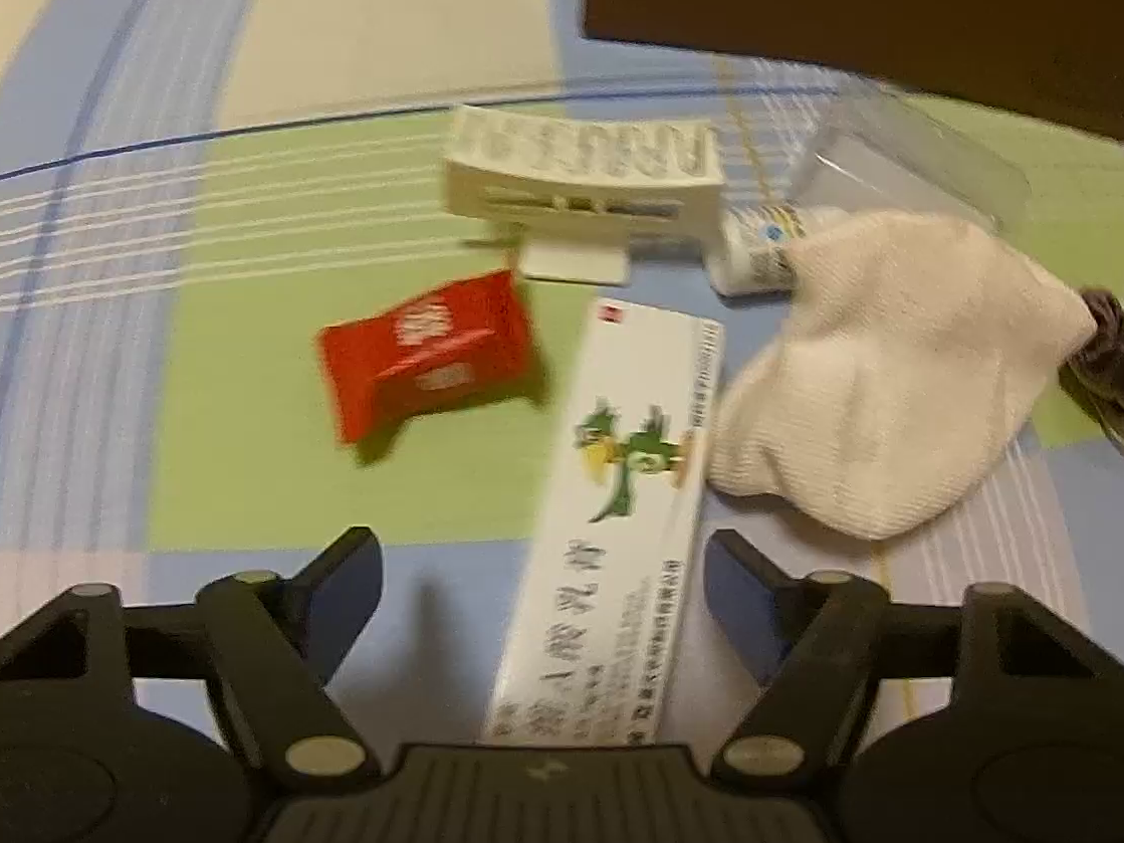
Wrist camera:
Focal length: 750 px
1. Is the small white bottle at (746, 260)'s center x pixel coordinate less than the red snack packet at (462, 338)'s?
No.
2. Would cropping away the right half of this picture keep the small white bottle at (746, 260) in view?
No.
